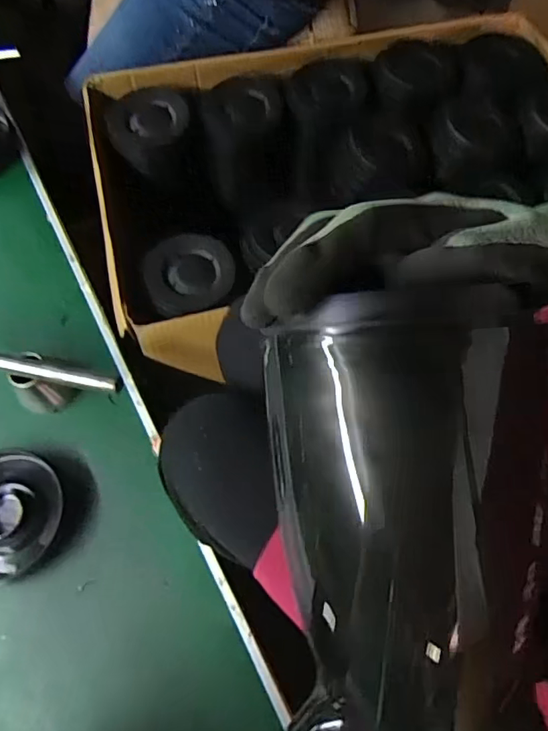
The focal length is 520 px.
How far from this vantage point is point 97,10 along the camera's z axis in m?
1.067

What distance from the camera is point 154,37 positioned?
0.837m

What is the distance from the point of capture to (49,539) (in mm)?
521

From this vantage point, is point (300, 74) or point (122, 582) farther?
point (300, 74)

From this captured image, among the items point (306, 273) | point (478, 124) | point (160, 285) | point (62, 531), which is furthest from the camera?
point (478, 124)

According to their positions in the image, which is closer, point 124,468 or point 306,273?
point 306,273

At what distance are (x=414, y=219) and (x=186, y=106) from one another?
0.603 meters

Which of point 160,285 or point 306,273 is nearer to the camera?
point 306,273

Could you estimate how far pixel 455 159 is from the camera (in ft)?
2.455

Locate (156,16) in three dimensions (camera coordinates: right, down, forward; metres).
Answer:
(-0.185, -0.556, 0.818)

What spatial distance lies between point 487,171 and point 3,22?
1.638 metres

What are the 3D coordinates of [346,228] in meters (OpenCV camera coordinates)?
(0.030, -0.056, 0.209)

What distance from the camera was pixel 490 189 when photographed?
75.6 centimetres

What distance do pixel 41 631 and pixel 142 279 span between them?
1.251 ft

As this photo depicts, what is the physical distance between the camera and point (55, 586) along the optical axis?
0.506m

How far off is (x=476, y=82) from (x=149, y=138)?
493 millimetres

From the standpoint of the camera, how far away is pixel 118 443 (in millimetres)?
562

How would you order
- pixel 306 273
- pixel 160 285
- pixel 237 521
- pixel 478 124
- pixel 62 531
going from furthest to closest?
pixel 478 124 → pixel 160 285 → pixel 62 531 → pixel 237 521 → pixel 306 273

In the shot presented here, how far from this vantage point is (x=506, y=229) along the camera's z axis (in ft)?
0.677

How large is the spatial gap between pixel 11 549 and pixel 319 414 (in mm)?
374

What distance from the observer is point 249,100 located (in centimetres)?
72.9

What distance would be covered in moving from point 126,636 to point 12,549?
5.39 inches

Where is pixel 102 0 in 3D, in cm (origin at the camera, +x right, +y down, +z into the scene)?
(-34.6, -73.9, 104.4)
